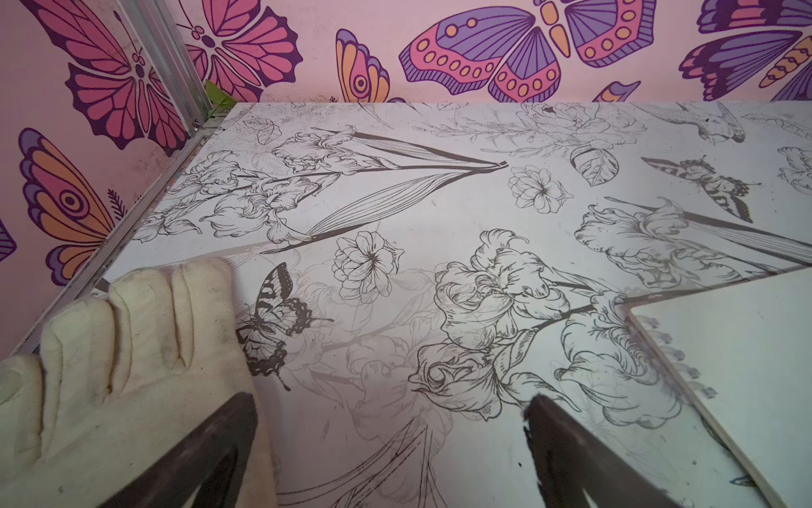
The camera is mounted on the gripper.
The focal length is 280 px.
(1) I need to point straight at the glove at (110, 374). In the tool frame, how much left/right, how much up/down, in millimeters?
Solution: 150 mm left, 36 mm down.
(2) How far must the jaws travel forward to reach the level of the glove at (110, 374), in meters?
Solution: 0.045 m.
